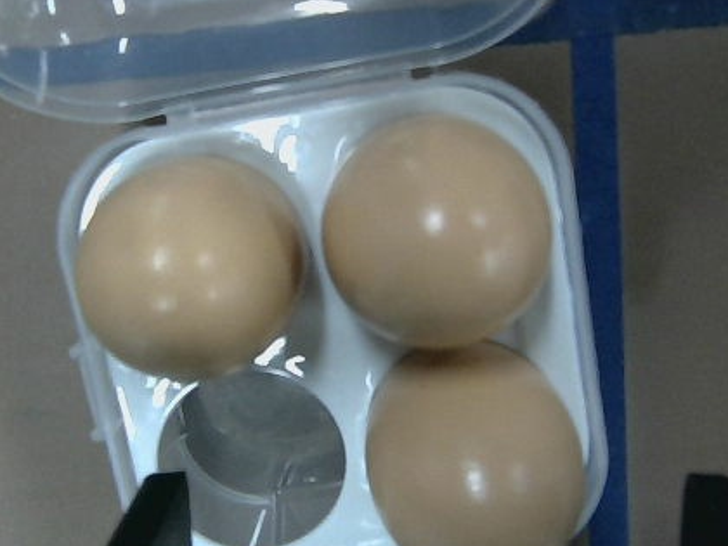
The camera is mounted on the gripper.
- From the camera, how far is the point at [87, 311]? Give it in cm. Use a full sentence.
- The z-distance from the camera to the point at [87, 311] is 13.9 centimetres.
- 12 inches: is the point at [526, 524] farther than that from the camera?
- no
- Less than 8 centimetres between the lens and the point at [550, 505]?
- no
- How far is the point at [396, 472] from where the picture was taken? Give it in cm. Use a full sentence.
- The camera is separated from the point at [396, 472] by 14.9 centimetres.
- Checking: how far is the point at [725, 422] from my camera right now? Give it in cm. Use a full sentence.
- In this image, the depth of the point at [725, 422] is roughly 20.0 centimetres.
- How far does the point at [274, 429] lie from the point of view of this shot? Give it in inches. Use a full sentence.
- From the viewpoint of this photo, the point at [274, 429] is 7.7 inches away.
